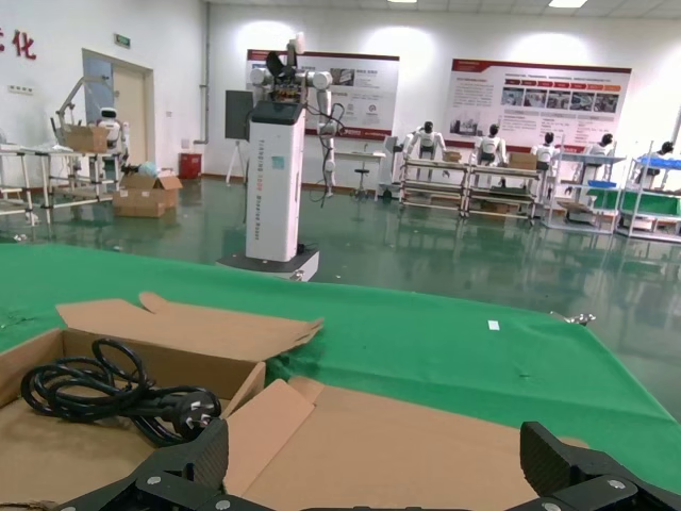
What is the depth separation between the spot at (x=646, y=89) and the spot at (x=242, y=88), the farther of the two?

Approximately 3.5 feet.

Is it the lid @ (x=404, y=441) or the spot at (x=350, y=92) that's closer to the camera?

The lid @ (x=404, y=441).

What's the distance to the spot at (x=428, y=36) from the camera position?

Approximately 20.2 feet.

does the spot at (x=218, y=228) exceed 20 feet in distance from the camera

Nope.

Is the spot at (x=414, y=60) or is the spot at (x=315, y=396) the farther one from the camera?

The spot at (x=414, y=60).

